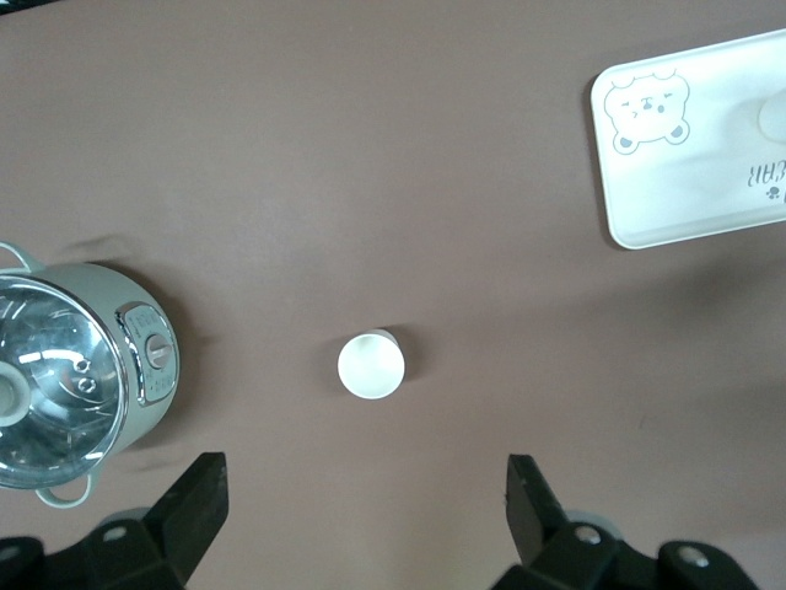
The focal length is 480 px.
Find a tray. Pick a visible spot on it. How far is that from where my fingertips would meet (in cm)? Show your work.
Where the fingertips would meet: at (367, 480), depth ≈ 16.4 cm
Tray: at (692, 122), depth ≈ 57.8 cm
Forward = object depth − fingertip depth = 57.8 − 16.4 = 41.4 cm
Right of the fingertips ≈ 37.2 cm
Down from the fingertips ≈ -28.1 cm
Distance = √(forward² + right² + down²) = √(41.4² + 37.2² + (-28.1)²) = 62.3 cm
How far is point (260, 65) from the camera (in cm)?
58.9
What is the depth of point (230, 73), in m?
0.592
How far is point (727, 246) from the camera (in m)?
0.599
